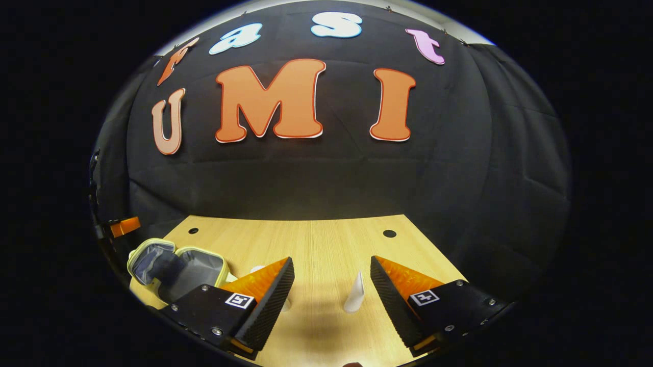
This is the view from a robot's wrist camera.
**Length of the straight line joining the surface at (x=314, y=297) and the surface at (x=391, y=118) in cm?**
That's roughly 64.4 cm.

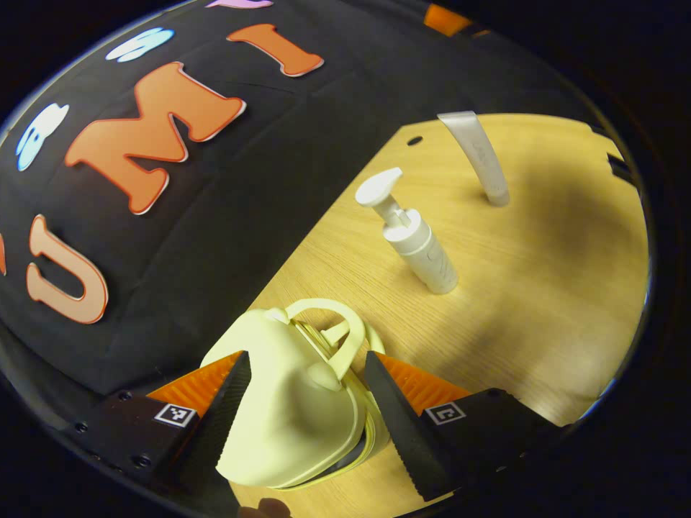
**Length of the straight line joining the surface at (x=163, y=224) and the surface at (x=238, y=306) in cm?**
That's roughly 35.9 cm.

